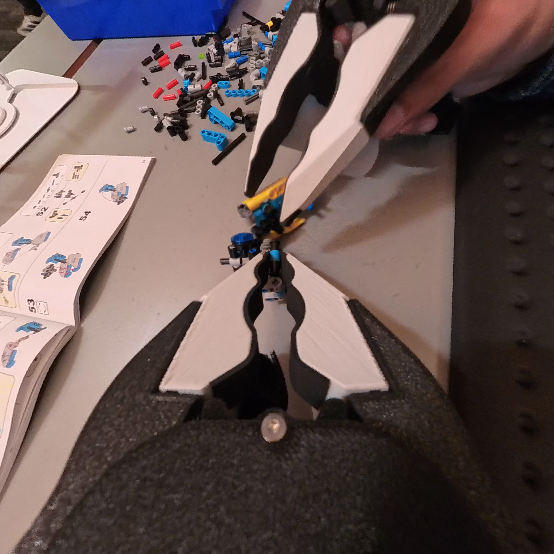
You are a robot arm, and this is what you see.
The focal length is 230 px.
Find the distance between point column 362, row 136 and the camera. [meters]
0.115 m
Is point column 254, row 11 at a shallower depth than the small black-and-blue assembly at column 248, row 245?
No
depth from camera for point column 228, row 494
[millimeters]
42 mm
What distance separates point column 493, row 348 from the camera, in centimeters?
13.2 cm
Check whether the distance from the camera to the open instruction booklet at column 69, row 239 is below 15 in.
Yes
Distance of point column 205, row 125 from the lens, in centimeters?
26.0 cm
